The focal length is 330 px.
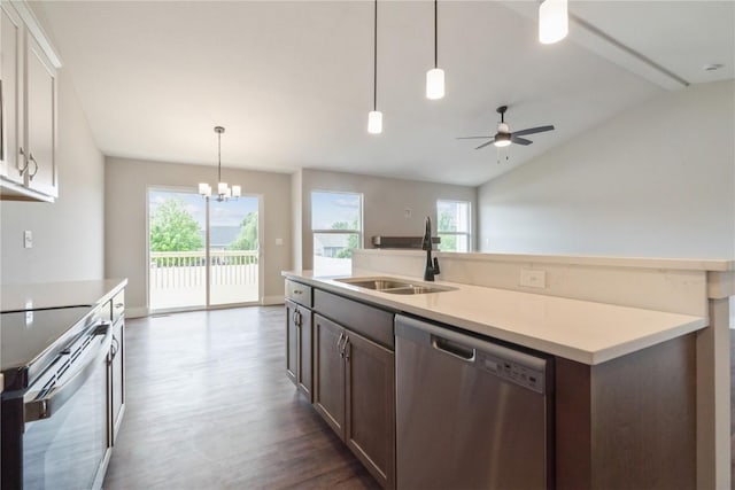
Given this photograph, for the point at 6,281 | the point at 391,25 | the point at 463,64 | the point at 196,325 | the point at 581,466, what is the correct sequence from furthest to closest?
the point at 196,325
the point at 463,64
the point at 391,25
the point at 6,281
the point at 581,466

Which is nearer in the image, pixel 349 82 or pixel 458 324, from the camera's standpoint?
pixel 458 324

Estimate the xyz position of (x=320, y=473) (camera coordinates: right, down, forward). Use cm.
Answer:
(-24, 117, 171)

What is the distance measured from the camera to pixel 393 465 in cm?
141

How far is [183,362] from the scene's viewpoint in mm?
3254

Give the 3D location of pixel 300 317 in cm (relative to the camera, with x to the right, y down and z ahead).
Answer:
(-47, 51, 233)

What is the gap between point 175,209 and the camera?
5.57m

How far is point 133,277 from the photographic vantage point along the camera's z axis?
5.17 metres

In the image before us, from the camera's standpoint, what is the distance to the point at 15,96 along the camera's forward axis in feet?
4.76

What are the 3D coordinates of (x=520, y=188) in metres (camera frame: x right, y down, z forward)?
(3.30, -1.21, 7.20)

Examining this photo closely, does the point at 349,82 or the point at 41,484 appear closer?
the point at 41,484

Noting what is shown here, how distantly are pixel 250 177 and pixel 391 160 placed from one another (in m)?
2.55

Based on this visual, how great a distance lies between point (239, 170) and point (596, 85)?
564 cm

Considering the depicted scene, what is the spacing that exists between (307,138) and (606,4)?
3.66 m

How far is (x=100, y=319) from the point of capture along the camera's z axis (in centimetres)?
150

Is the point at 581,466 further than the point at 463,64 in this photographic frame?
No

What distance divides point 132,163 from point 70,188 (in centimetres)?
215

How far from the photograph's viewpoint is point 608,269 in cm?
131

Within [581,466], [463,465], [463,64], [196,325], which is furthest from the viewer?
[196,325]

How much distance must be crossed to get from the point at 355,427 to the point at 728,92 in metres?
6.55

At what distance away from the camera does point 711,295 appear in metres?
1.06

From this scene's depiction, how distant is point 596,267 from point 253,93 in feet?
12.3

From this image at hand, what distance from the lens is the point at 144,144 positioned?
4695 millimetres
